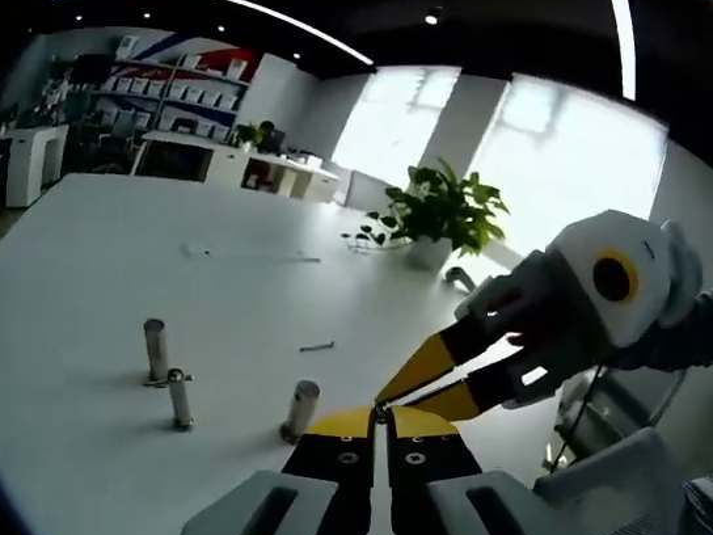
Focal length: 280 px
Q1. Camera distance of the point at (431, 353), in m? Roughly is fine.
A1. 0.13 m.

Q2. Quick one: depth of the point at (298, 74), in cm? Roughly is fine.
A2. 449 cm.

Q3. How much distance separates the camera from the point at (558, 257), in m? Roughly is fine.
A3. 0.12 m.

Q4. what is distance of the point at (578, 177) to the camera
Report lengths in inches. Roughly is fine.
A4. 71 in.

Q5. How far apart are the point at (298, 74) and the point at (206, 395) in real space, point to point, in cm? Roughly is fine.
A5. 595 cm.

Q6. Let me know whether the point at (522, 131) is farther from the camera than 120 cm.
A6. Yes.

